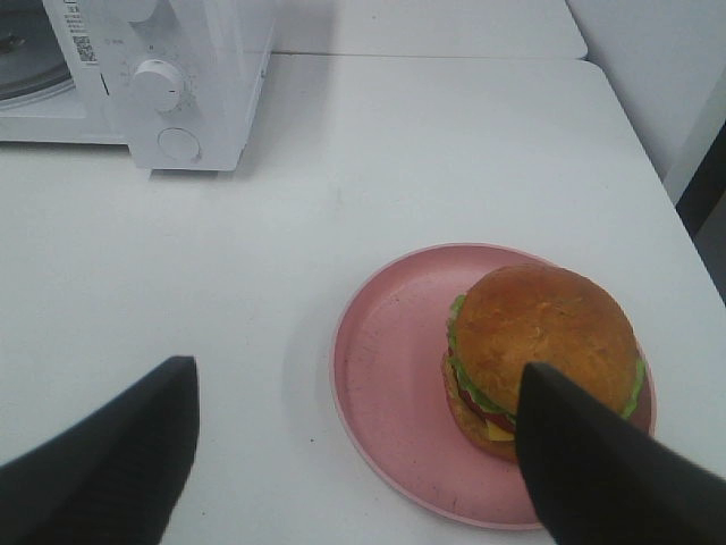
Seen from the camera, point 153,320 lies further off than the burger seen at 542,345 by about 14.7 cm.
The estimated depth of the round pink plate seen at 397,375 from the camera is 38.9 cm.
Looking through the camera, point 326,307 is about 43.8 cm away.
